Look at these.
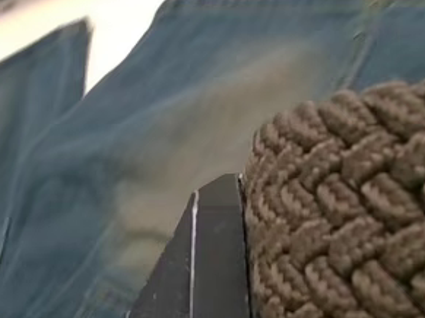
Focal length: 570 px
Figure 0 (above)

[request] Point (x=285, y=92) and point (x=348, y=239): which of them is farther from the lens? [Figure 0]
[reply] point (x=285, y=92)
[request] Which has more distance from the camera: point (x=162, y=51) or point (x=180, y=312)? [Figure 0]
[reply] point (x=162, y=51)
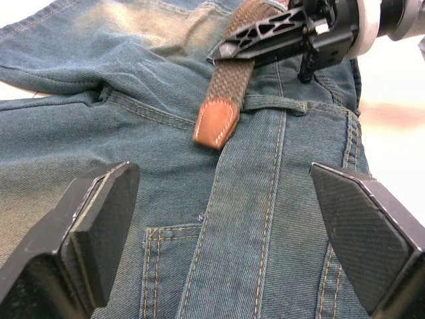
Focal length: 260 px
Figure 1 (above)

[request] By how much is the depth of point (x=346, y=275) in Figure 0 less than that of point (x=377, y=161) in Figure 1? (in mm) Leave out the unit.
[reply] 157
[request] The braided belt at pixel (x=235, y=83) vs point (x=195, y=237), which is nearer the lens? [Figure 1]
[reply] point (x=195, y=237)
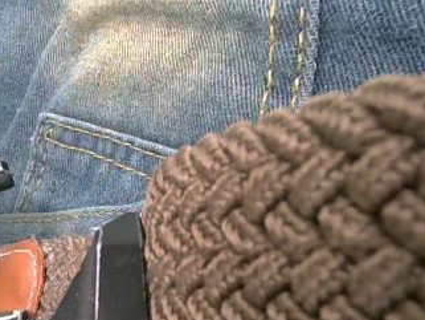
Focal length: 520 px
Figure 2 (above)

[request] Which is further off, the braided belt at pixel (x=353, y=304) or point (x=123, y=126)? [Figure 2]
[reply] point (x=123, y=126)
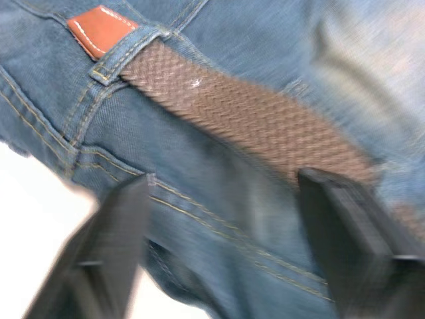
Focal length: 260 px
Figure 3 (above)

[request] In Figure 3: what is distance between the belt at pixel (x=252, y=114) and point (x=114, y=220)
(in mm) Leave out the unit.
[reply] 73
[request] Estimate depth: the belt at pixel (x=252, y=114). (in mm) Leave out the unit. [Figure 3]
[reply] 116
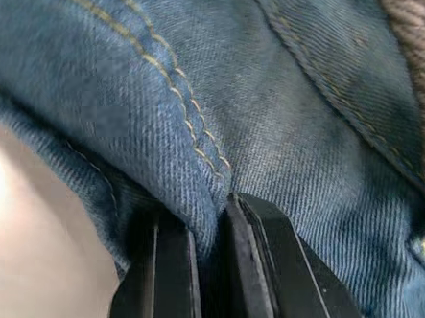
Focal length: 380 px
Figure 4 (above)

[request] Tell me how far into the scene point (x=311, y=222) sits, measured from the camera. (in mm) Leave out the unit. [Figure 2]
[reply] 59
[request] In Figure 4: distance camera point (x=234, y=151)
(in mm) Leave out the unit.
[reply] 98
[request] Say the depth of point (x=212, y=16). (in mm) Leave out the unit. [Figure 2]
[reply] 121
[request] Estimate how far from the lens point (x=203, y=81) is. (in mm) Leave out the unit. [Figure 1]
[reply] 235
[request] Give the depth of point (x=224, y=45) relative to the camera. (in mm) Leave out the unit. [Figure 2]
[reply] 119
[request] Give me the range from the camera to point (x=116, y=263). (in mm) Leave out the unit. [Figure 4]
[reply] 91
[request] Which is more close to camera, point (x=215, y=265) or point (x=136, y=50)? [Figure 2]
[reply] point (x=215, y=265)
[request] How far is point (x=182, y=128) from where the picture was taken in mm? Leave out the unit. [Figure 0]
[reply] 332
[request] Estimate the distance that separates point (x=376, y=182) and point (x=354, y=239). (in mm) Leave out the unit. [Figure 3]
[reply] 59
